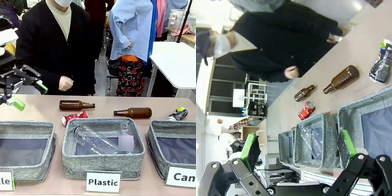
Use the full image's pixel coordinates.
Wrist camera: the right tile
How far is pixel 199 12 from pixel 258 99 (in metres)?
3.78

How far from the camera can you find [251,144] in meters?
0.13

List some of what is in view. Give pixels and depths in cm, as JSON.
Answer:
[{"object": "black-silver can", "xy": [383, 61], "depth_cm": 36.7}, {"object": "basket", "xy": [375, 98], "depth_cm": 39.1}]

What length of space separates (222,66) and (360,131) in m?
6.38

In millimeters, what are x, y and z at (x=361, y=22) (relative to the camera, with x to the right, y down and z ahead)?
(269, -303, 503)

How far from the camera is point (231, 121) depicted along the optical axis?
5.04 metres

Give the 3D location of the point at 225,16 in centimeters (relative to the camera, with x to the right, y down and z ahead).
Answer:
(-250.6, -300.5, 450.5)

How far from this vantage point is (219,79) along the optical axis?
5.59 metres

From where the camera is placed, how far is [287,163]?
0.89m

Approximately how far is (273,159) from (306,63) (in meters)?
2.16

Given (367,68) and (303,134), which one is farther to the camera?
(303,134)

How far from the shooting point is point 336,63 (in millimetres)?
647

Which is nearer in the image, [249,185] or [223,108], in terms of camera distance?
[249,185]

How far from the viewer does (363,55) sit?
0.50 meters

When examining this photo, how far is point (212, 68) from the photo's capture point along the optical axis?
5.42 m

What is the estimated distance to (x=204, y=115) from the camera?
476.5cm

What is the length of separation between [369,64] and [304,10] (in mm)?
1136

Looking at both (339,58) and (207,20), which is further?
(207,20)
